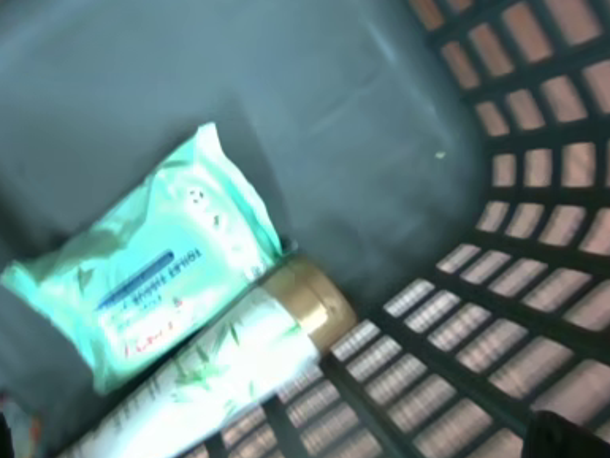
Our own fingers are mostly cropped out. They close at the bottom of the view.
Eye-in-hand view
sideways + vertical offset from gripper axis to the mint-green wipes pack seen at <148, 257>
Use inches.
2.1 inches left / 1.4 inches down.
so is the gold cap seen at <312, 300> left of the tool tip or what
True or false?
False.
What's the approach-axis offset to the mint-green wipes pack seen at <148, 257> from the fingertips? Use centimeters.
15.1 centimeters.
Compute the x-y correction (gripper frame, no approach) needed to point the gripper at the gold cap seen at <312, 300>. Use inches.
1.0 inches right / 2.1 inches down.
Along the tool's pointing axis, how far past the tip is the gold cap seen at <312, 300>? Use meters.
0.141 meters.
